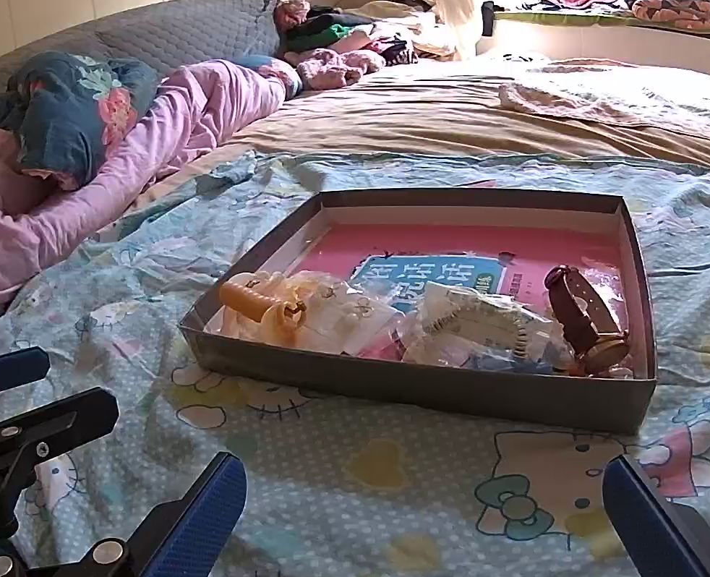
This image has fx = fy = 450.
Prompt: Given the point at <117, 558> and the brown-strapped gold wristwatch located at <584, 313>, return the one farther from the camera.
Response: For the point at <117, 558> versus the brown-strapped gold wristwatch located at <584, 313>, the deeper object is the brown-strapped gold wristwatch located at <584, 313>.

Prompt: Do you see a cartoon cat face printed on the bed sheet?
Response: Yes, there is one.

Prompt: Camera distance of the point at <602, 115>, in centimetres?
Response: The depth at the point at <602, 115> is 66.5 centimeters.

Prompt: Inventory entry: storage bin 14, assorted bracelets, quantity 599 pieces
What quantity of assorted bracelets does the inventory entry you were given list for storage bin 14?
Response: The entry lists 599 pieces.

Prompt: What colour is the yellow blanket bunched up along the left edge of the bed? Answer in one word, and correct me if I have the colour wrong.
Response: Pink

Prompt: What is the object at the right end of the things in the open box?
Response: It is a wristwatch with a dark strap.

